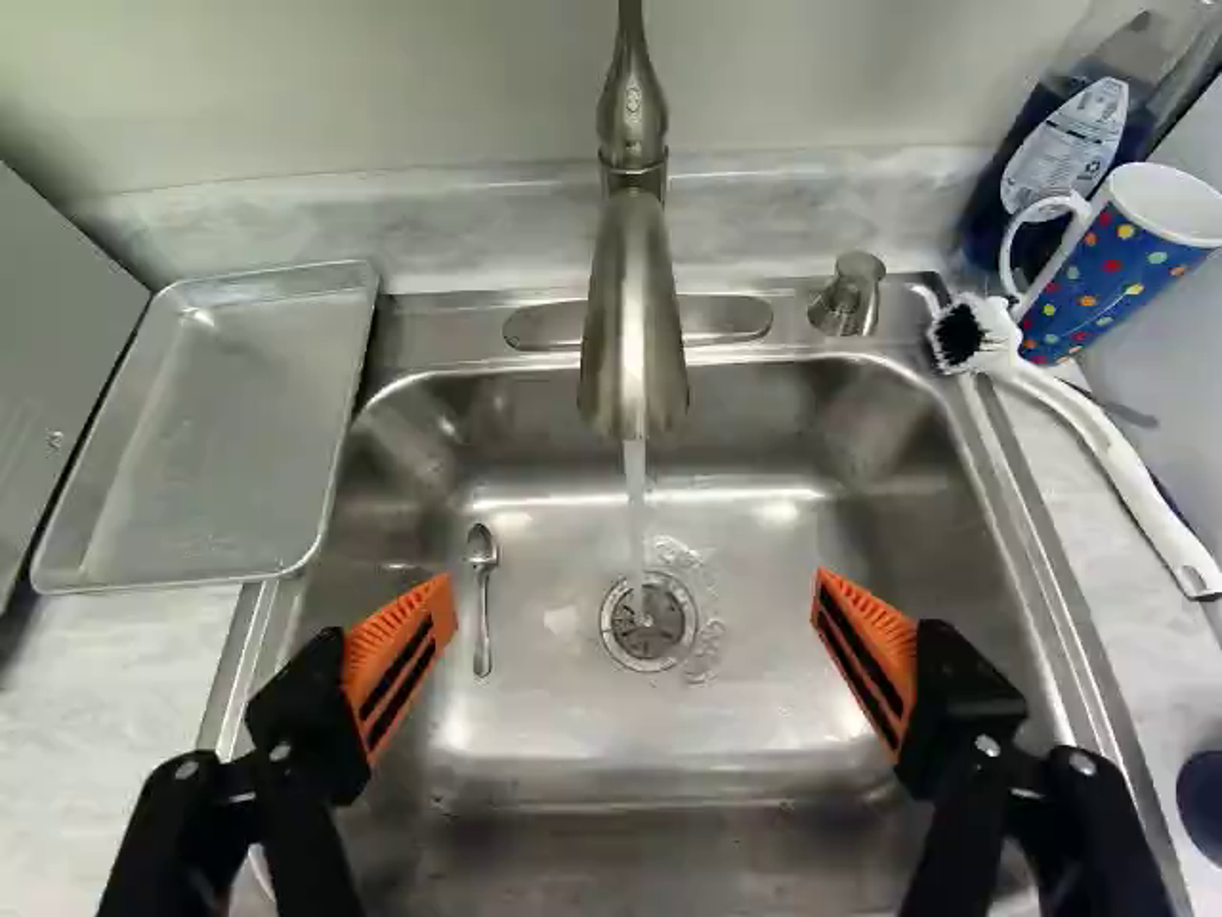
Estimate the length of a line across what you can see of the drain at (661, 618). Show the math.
True span ≈ 11.6 cm
Endpoints: (602, 636), (695, 609)
Apparent span = √((695 - 602)² + (636 - 609)²) = 97 px
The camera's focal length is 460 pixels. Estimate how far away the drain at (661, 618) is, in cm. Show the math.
Depth = focal length · true span / apparent span = 460 · 11.6 / 97 = 55.0 cm
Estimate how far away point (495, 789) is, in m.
0.46
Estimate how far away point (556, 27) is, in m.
0.33
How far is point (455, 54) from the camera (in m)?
0.34
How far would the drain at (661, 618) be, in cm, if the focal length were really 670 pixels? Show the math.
Depth = focal length · true span / apparent span = 670 · 11.6 / 97 = 80.1 cm
